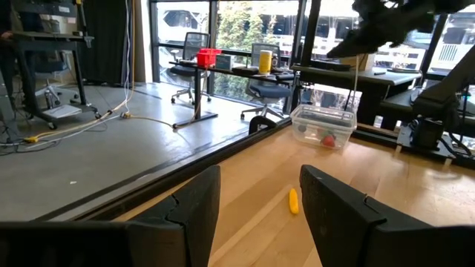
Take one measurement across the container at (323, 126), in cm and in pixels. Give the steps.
Actual span ≈ 14.8 cm
Opposite edges: (292, 121), (352, 132)
Span in the image = √((352 − 292)² + (132 − 121)²) = 61 px
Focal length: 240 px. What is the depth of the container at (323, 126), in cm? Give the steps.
Depth = focal length × actual span ÷ span in the image = 240 × 14.8 ÷ 61 = 58.2 cm
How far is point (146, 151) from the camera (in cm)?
233.5
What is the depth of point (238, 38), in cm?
368.7
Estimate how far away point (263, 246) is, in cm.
31.5
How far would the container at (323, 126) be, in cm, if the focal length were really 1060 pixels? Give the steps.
Depth = focal length × actual span ÷ span in the image = 1060 × 14.8 ÷ 61 = 257.2 cm
